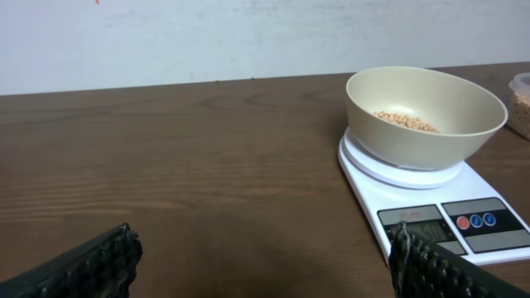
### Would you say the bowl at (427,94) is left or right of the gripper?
right

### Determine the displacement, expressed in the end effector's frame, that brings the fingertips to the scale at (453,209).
right by 7.7 inches, down by 4.2 inches and forward by 6.0 inches

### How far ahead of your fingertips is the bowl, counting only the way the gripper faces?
roughly 11.4 inches

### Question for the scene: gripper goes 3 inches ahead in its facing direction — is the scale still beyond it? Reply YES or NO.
YES

